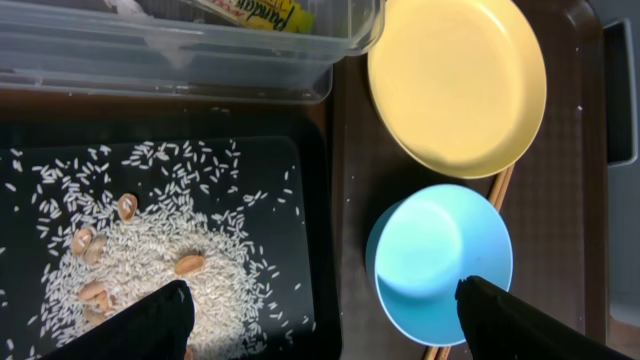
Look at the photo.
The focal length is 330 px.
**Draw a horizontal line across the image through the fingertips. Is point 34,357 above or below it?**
Below

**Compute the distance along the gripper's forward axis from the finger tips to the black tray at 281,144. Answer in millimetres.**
173 mm

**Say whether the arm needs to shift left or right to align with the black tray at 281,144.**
Left

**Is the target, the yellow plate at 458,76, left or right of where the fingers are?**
Right

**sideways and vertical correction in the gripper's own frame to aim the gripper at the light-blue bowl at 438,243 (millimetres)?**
104 mm right, 106 mm down

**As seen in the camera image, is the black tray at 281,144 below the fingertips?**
No

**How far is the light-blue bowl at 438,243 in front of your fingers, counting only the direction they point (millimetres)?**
165 mm

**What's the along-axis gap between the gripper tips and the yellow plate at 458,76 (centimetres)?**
24.7 cm

